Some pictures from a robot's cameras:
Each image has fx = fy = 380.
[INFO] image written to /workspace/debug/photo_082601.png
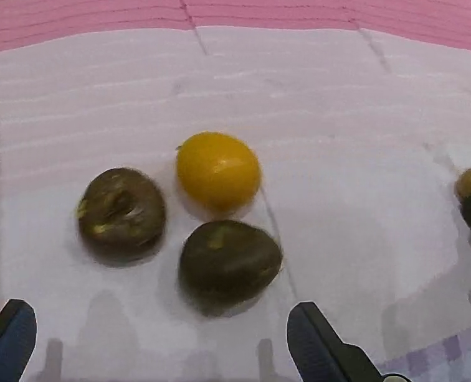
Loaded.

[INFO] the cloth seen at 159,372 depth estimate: 142 millimetres
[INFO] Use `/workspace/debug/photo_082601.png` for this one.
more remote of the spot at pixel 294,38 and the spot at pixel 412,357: the spot at pixel 294,38
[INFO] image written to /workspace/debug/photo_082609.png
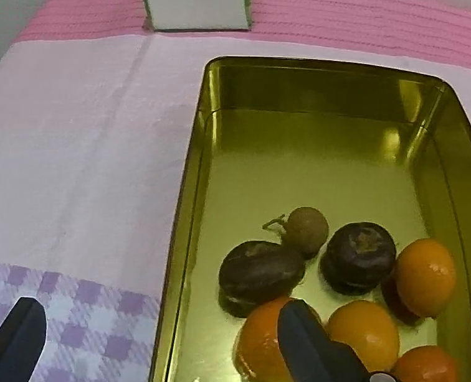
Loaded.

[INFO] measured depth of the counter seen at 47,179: 243 millimetres
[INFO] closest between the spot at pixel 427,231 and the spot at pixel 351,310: the spot at pixel 351,310
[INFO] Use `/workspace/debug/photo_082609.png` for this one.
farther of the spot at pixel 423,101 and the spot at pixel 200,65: the spot at pixel 200,65
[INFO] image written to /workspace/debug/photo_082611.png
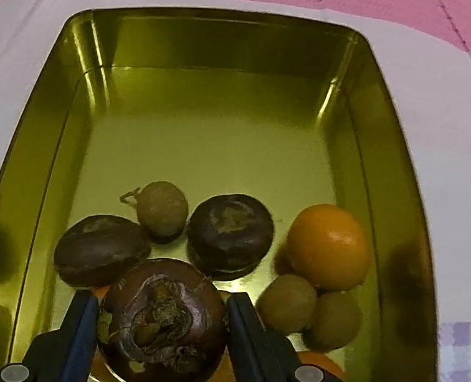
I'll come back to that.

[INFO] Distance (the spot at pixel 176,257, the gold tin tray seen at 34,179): 78 millimetres
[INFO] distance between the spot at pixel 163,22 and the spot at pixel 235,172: 96 millimetres
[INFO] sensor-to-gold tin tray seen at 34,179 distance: 165 millimetres
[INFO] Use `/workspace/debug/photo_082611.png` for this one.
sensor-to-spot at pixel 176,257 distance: 177 millimetres
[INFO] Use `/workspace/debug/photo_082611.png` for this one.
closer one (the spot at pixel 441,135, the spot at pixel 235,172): the spot at pixel 235,172
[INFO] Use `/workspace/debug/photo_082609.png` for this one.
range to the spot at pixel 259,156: 254 millimetres
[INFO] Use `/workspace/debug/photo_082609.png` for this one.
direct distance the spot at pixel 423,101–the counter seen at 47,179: 277 millimetres
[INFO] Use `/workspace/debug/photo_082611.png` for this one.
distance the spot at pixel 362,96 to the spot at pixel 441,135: 79 millimetres
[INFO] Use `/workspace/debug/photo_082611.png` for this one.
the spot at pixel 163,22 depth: 204 millimetres
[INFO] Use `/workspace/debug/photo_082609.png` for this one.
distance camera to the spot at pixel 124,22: 361 millimetres
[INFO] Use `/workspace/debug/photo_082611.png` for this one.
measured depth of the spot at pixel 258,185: 202 millimetres
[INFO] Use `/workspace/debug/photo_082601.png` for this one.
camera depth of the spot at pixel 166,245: 174 millimetres
